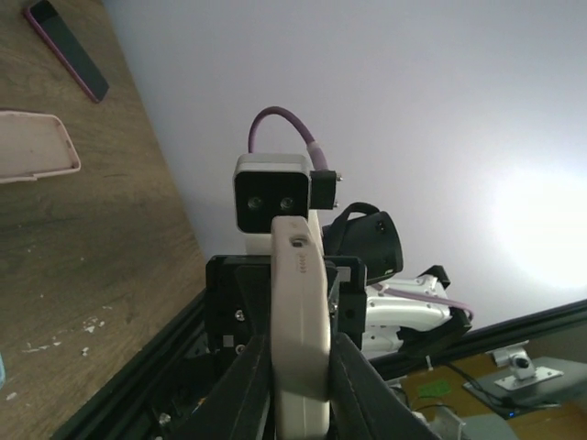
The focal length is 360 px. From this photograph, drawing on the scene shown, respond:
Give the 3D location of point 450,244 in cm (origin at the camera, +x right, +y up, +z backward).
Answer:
(34.0, -4.7, -79.4)

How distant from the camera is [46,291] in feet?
1.235

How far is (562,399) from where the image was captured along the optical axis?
652 mm

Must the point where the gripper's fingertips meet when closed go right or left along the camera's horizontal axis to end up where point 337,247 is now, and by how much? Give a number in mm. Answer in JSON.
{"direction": "right", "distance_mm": 33}

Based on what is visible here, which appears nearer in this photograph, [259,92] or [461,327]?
[461,327]

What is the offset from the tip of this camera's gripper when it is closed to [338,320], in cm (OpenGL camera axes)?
(2.7, -2.9, -14.1)

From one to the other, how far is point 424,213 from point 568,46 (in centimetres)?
43.7

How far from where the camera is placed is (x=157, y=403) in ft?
1.526

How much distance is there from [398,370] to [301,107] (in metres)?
0.623

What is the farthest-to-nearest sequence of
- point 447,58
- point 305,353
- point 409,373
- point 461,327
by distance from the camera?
point 409,373
point 447,58
point 461,327
point 305,353

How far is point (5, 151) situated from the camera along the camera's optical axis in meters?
0.381

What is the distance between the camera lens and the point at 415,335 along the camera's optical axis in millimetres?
499

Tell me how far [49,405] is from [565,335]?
95.8 centimetres

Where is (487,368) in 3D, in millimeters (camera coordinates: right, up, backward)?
(435, -331, -813)

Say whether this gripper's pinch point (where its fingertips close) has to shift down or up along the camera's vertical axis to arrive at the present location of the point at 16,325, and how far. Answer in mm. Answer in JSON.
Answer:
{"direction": "down", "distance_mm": 61}

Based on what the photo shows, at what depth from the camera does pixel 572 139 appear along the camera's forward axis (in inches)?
29.12

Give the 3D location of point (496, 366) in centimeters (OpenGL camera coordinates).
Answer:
(45.5, -32.6, -81.1)

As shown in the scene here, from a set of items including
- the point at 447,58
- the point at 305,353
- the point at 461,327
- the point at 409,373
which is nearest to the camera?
the point at 305,353

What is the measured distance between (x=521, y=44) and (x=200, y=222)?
2.563 ft

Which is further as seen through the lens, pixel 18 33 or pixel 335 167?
pixel 335 167

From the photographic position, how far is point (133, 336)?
48.5cm

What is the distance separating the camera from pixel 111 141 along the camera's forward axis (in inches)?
23.34

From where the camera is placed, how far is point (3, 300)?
0.329 m

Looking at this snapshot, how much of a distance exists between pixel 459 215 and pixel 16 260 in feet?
2.518

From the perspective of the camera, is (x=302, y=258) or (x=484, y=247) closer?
(x=302, y=258)

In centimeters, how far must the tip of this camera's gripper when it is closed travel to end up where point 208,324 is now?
14.7

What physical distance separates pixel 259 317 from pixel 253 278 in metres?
0.029
